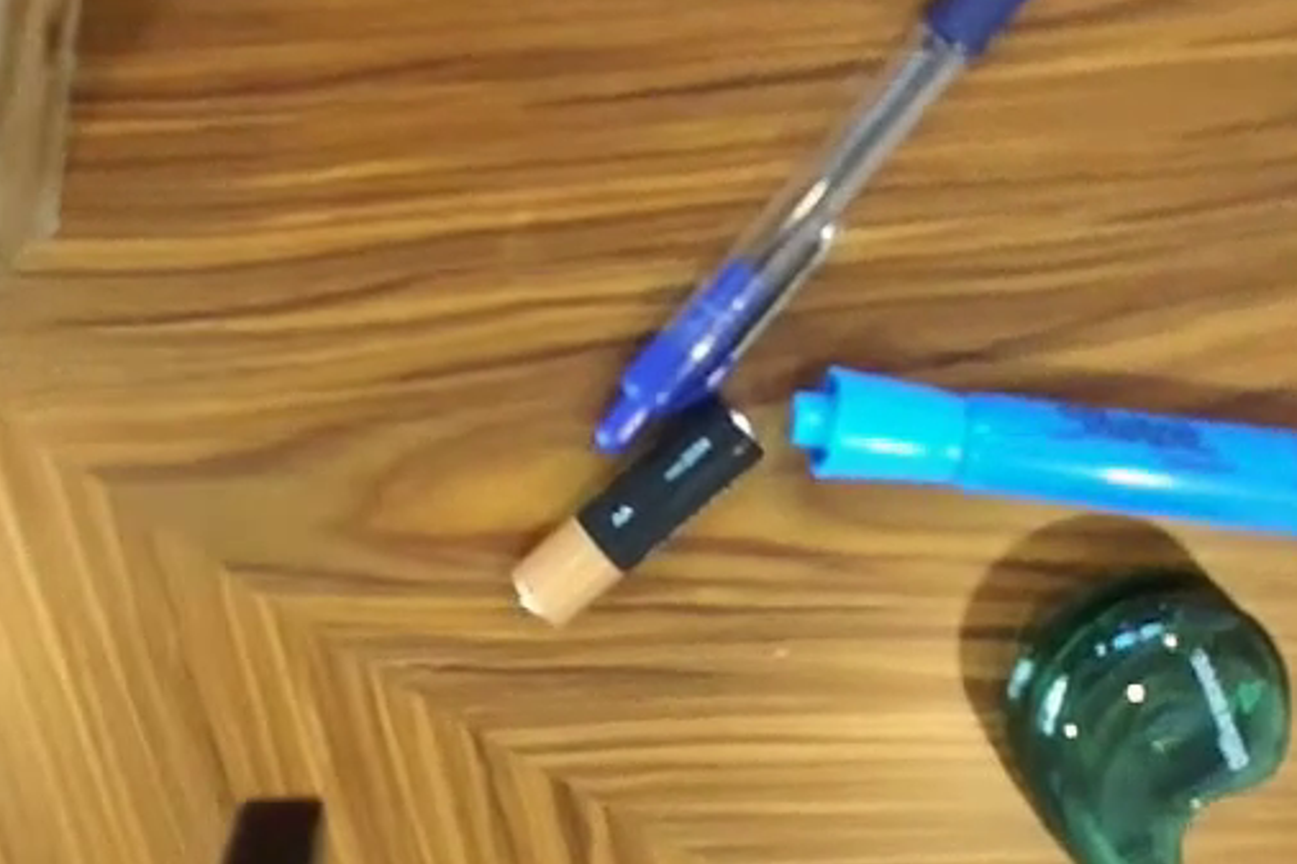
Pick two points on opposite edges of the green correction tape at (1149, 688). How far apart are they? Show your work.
Actual size ≈ 5.2 cm
Edges: (1051, 832), (1282, 662)
Apparent size = √((1282 - 1051)² + (832 - 662)²) = 287 px
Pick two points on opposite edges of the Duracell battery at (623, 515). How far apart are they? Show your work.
Actual size ≈ 5.2 cm
Edges: (521, 603), (741, 416)
Apparent size = √((741 - 521)² + (603 - 416)²) = 289 px
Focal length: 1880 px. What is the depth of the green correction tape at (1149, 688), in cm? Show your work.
Depth = focal length × actual size / apparent size = 1880 × 5.2 / 287 = 34.1 cm
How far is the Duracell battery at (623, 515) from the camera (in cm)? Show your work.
Depth = focal length × actual size / apparent size = 1880 × 5.2 / 289 = 33.8 cm
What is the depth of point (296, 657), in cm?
34.9
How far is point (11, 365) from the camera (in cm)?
32.2
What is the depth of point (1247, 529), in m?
0.343
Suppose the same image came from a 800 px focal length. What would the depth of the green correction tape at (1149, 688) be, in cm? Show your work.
Depth = focal length × actual size / apparent size = 800 × 5.2 / 287 = 14.5 cm
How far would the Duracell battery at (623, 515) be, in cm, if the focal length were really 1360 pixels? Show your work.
Depth = focal length × actual size / apparent size = 1360 × 5.2 / 289 = 24.5 cm
